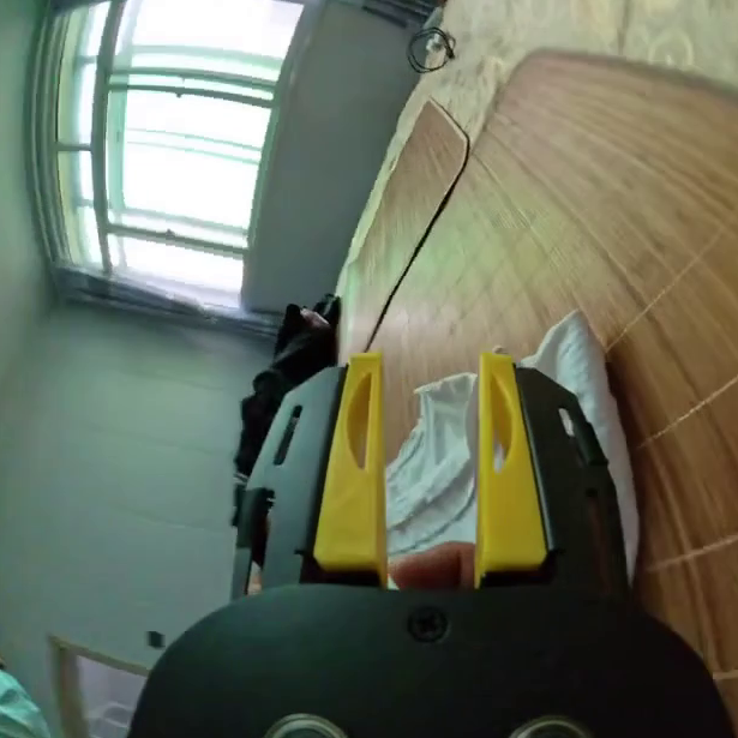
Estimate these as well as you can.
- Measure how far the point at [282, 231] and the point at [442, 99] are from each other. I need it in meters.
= 1.74
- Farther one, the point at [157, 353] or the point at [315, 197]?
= point at [157, 353]
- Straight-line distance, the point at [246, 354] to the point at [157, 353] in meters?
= 0.79
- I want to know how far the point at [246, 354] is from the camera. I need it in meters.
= 2.91
